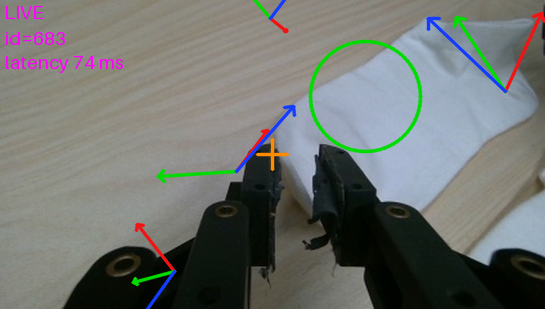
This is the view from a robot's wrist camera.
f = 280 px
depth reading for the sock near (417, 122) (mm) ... 156
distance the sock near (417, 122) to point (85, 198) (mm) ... 169
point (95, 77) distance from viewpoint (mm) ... 147
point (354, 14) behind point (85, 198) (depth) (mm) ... 77
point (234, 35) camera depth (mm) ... 173
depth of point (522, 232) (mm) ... 134
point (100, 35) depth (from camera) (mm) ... 160
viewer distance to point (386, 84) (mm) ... 166
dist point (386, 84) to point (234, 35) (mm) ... 97
